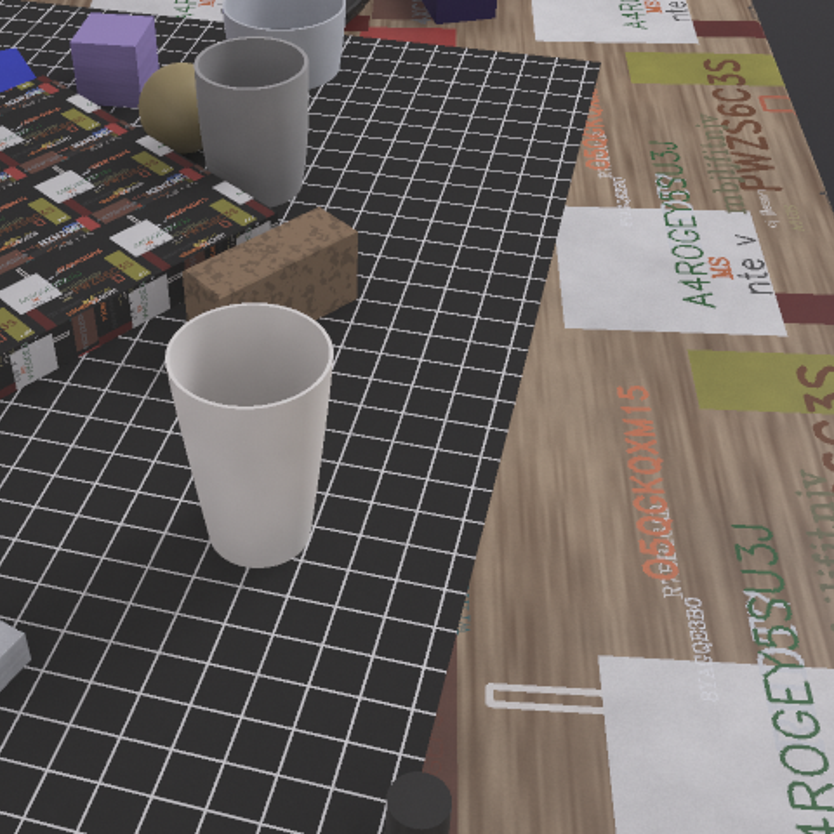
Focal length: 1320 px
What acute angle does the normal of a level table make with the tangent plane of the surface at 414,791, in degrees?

90

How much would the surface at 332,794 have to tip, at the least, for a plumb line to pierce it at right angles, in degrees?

0

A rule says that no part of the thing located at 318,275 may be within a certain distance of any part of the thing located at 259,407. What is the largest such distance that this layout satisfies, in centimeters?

7

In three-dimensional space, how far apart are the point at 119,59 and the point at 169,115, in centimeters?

7

